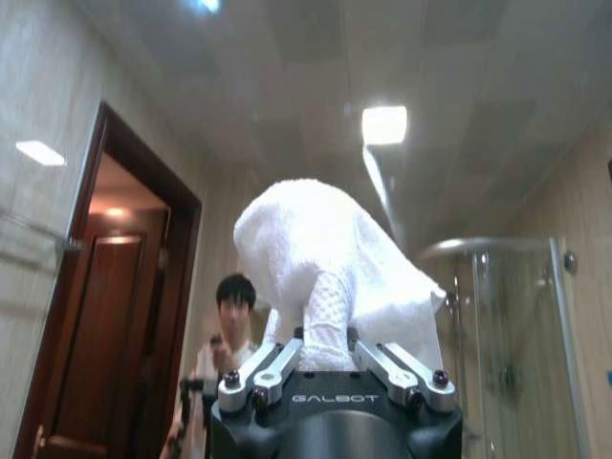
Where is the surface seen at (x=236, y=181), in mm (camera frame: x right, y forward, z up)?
(-507, 2126, 254)

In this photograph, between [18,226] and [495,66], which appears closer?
[18,226]

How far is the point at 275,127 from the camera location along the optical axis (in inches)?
70.47

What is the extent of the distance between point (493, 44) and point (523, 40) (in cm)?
10.8

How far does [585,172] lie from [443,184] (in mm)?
729

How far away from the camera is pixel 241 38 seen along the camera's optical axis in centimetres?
134.7

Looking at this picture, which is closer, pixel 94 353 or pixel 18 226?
pixel 18 226

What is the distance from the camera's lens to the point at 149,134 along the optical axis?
5.279 feet

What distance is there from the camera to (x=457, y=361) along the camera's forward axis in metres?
2.413

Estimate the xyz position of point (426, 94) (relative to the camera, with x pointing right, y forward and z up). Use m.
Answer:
(0.567, 1.522, 0.499)

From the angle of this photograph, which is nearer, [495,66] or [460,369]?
[495,66]

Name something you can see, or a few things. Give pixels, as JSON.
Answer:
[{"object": "towel", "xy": [325, 259]}]

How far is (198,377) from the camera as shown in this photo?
1.495m

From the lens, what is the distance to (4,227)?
98.5cm

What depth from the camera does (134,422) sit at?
5.602 ft

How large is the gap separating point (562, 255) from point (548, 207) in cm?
27.7

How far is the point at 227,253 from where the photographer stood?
200.5cm

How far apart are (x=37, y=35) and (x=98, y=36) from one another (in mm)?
260
